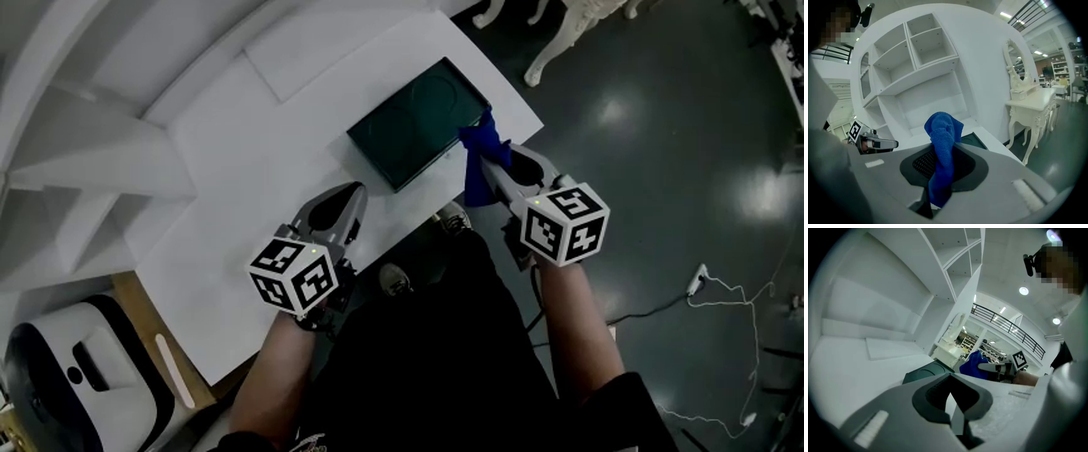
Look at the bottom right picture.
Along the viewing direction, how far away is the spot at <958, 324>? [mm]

1637 mm

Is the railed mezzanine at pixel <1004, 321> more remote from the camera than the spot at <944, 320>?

Yes

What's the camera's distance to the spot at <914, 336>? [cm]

61.1 cm

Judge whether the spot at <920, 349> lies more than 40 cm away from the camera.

Yes

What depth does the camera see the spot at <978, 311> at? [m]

3.798 m

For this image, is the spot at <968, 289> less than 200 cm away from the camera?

Yes

